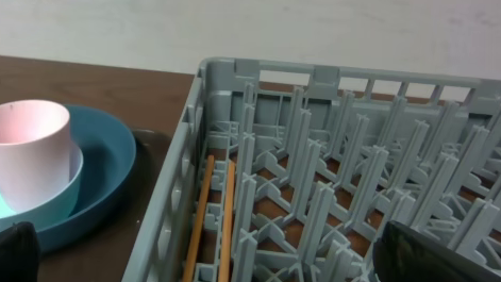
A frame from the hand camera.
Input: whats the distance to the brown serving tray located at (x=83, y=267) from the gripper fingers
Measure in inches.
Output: 8
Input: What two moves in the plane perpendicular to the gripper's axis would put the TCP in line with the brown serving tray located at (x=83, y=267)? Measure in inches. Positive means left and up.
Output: [4, -6]
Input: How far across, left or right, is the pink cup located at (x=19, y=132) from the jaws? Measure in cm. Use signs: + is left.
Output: 17
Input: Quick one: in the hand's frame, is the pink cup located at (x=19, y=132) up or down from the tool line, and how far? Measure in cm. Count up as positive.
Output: -6
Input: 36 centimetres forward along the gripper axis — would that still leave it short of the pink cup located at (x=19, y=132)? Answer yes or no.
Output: no
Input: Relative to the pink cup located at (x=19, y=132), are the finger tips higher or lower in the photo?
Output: lower
